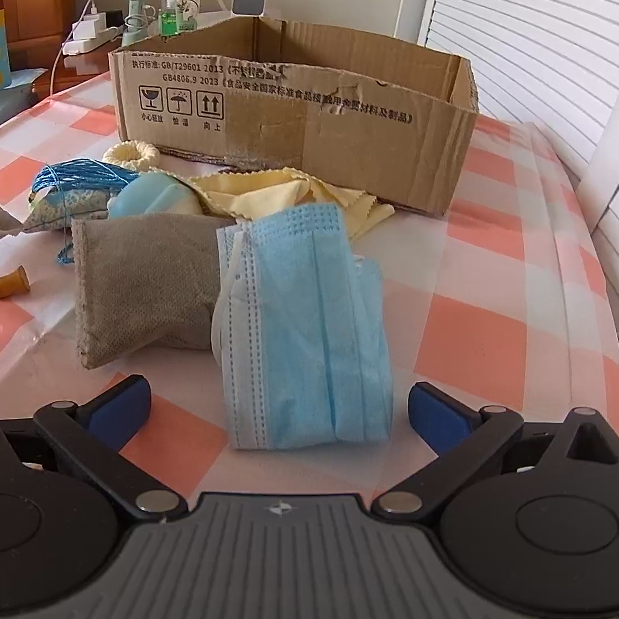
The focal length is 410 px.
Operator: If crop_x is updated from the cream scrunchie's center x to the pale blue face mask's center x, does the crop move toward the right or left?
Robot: right
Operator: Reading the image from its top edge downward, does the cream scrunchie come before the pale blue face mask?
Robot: yes
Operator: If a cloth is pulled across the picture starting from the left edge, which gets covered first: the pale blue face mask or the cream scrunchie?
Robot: the cream scrunchie
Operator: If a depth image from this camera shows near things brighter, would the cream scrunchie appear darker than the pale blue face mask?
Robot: yes
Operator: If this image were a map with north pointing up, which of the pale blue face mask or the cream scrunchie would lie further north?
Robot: the cream scrunchie
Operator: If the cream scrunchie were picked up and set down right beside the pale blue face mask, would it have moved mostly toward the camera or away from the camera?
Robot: toward the camera
